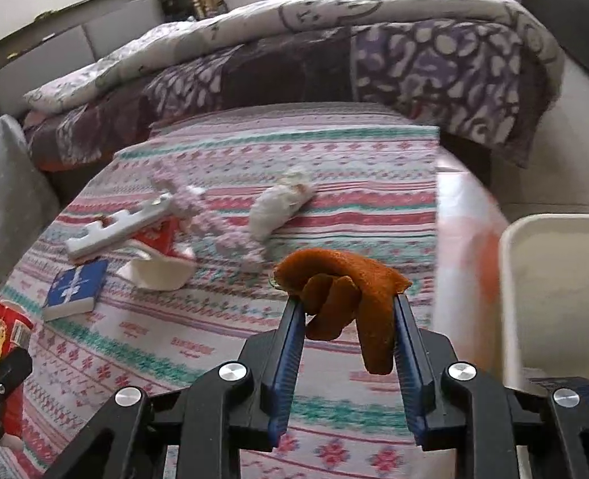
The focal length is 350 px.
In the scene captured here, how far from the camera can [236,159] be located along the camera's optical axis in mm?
434

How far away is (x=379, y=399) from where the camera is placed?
0.178 meters

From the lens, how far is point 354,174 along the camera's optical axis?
34.2 centimetres

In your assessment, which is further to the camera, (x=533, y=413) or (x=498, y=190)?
(x=498, y=190)

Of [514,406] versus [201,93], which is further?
[201,93]

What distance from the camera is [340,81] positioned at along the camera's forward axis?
20.76 inches

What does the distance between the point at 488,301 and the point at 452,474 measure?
0.121 m

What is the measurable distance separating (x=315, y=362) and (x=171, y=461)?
0.361 feet

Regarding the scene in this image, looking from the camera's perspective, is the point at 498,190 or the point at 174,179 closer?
the point at 174,179

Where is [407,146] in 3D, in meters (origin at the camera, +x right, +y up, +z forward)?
(0.123, 0.102, 0.360)

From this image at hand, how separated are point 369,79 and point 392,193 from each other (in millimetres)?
295

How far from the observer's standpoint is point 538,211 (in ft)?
1.835

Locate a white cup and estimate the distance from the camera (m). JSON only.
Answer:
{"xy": [159, 272], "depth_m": 0.295}

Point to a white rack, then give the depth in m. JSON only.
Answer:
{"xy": [122, 227], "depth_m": 0.262}

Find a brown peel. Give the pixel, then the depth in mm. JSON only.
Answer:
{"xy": [350, 293], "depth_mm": 114}

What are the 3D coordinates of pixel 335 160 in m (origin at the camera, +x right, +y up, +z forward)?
(0.043, 0.085, 0.369)

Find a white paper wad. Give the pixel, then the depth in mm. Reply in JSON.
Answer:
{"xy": [281, 201], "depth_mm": 303}

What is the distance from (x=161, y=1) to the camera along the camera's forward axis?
6.663 ft

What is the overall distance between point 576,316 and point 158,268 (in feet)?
1.349

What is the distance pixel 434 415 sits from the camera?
67 mm

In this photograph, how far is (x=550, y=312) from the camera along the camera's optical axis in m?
0.276
